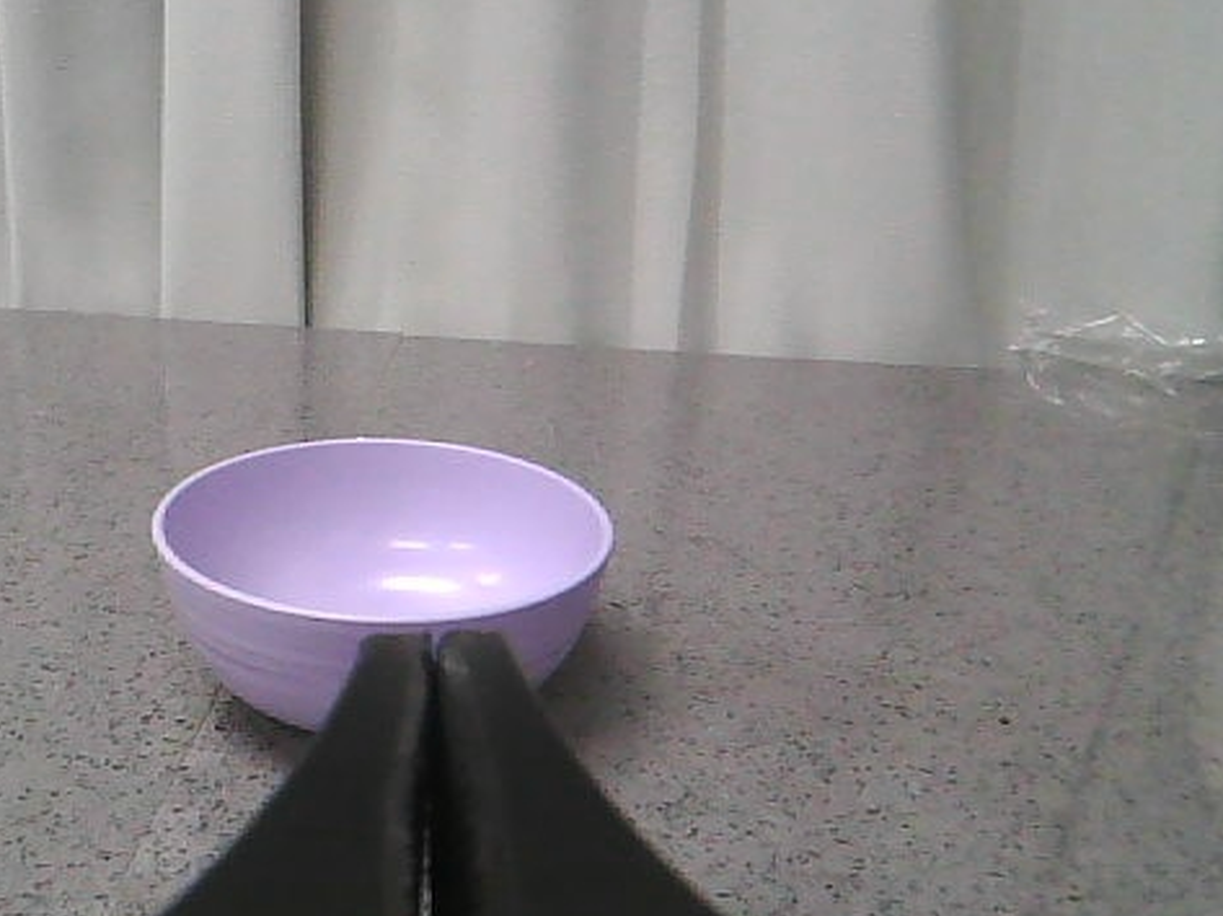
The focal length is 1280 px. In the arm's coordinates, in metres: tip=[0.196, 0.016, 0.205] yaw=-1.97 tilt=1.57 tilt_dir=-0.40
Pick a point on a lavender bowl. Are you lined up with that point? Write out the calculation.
Lavender bowl: pixel (303, 549)
Where the gripper would land if it went straight down: below the image
Offset right in the image ≈ -0.032 m
Offset up in the image ≈ 0.274 m
Image right, in the arm's axes = (cos(yaw), sin(yaw)) = (cos(-1.97), sin(-1.97)) = (-0.389, -0.921)
Image up, in the arm's axes = (-sin(yaw), cos(yaw)) = (0.921, -0.389)
Move = offset right × image right + offset up × image up = -0.032 × (-0.389, -0.921) + 0.274 × (0.921, -0.389) = (0.265, -0.077) m
Goal = tip + move = (0.196, 0.016) + (0.265, -0.077) = (0.461, -0.061) m
Distance to move = √(0.265² + (-0.077)²) = 0.276 m
Lined up (within 0.02 m)? 0.276 ≥ 0.02, so no
